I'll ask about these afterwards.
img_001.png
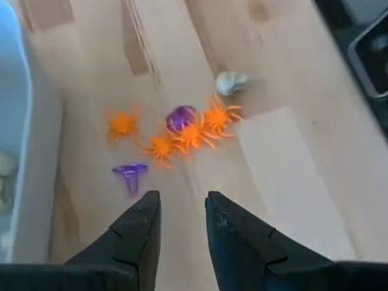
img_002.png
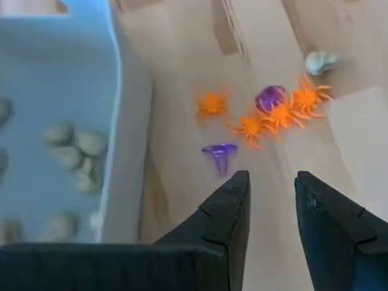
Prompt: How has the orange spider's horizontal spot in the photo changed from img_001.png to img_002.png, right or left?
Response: right

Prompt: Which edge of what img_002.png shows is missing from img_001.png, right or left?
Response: left

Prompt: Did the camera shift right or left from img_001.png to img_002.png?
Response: left

